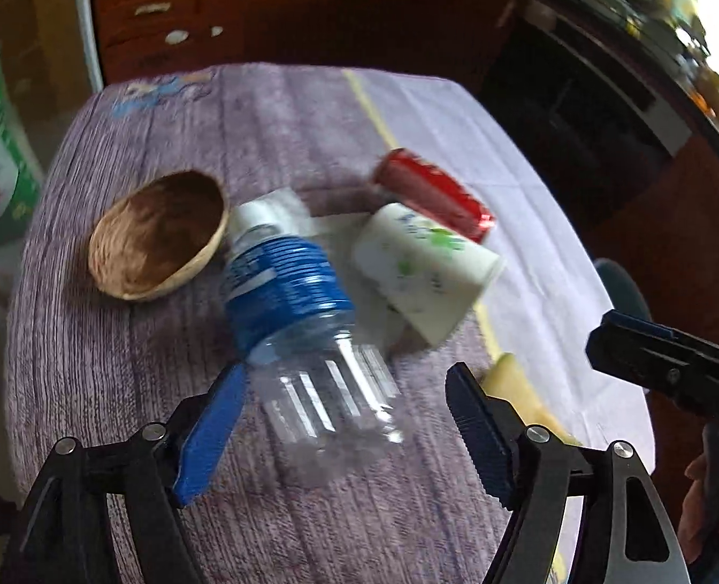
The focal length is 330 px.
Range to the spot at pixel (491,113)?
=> approximately 35.7 inches
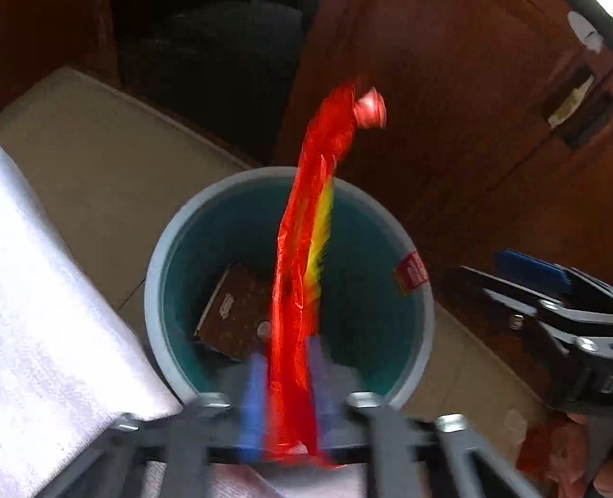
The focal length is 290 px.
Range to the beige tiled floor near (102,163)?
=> approximately 25.3 inches
